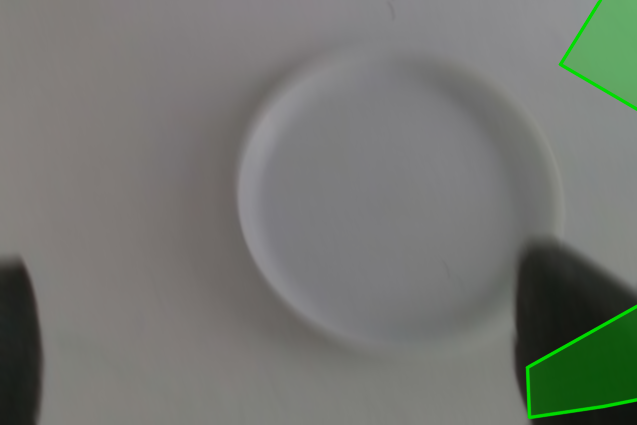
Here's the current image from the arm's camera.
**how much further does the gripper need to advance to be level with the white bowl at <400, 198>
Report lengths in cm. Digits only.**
31

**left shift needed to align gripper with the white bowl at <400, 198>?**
No.

